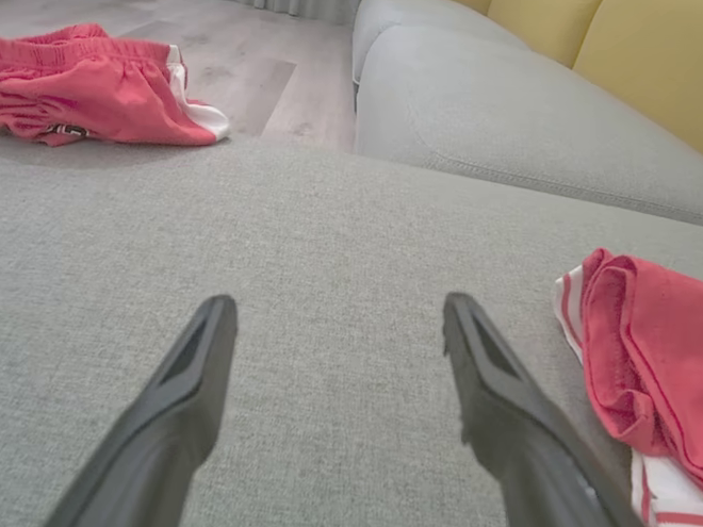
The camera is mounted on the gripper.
Of the surface at <294, 73> and the surface at <272, 262>, the camera is farther from the surface at <294, 73>.
The distance separating the surface at <217, 3> and the surface at <294, 73> is roughly 149.7 cm.
Depth-wise, of the surface at <217, 3> and the surface at <632, 133>, the nearer is the surface at <632, 133>.
